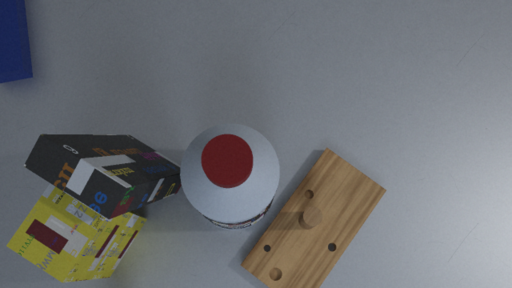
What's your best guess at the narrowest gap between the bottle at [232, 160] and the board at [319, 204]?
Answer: 8 mm
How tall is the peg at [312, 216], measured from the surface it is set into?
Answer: 38 mm
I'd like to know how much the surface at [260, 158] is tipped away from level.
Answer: 53 degrees
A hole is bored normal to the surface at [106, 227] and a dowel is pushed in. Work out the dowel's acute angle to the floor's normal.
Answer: 90 degrees
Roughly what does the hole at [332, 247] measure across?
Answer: 7 mm
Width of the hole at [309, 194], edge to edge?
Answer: 8 mm
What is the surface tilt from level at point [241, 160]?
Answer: 0 degrees
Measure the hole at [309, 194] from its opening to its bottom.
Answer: 3 mm
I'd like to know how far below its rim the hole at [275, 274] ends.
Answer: 4 mm
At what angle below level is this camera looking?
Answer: 77 degrees
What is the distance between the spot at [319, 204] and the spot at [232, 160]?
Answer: 138 mm
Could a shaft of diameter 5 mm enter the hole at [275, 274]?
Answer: yes
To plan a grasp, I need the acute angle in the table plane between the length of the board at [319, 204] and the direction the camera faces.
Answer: 35 degrees
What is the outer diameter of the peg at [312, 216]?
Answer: 14 mm
